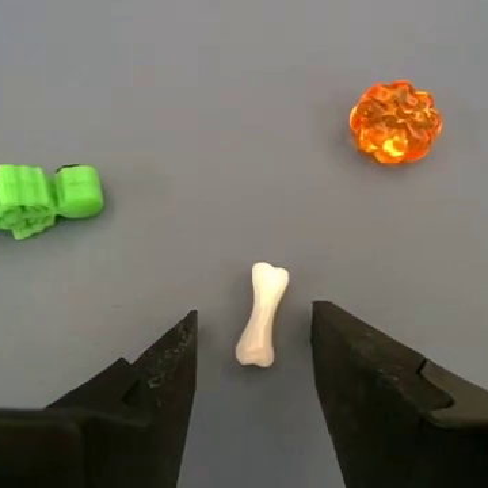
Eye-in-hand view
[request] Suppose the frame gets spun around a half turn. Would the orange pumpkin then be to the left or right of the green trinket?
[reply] left
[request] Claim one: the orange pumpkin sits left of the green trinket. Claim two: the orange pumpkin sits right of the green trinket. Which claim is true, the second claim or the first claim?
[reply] the second claim
